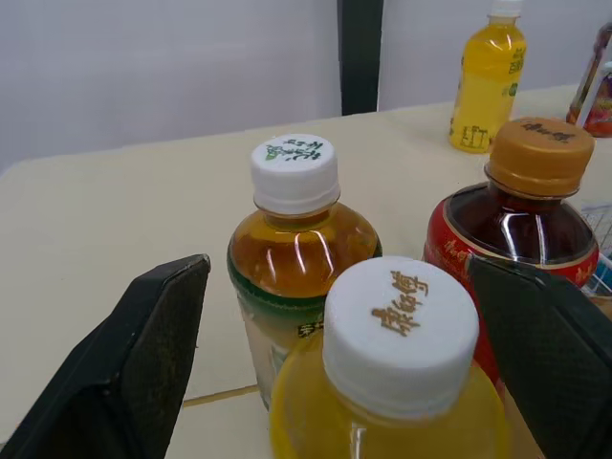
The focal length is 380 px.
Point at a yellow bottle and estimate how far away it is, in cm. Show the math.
Position in the image: (493, 54)
Endpoints: (462, 68), (519, 81)
Apparent span = √((519 - 462)² + (81 - 68)²) = 58 px
Actual span ≈ 5.9 cm
Distance from the camera = focal length × actual span / apparent span = 380 × 5.9 / 58 = 38.7 cm
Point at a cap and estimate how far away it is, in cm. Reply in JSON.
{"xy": [400, 332], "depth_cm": 6.6}
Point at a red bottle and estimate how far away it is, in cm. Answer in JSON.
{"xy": [513, 217], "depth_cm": 13.3}
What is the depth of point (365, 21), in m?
0.598
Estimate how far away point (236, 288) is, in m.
0.141
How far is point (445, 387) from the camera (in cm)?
6.5
